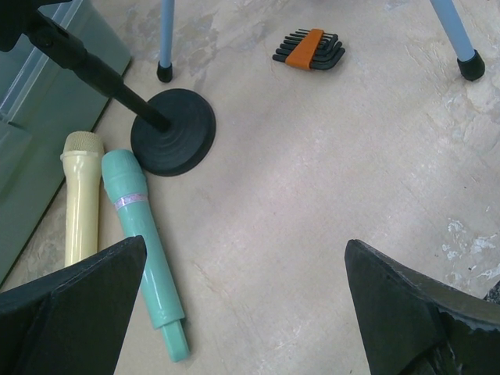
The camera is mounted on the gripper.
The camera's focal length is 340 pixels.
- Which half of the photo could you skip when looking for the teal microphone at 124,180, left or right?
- right
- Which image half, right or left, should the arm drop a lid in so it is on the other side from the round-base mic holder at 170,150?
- right
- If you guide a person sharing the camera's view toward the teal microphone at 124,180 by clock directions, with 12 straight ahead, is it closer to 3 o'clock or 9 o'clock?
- 9 o'clock
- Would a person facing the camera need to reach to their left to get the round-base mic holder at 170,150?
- no
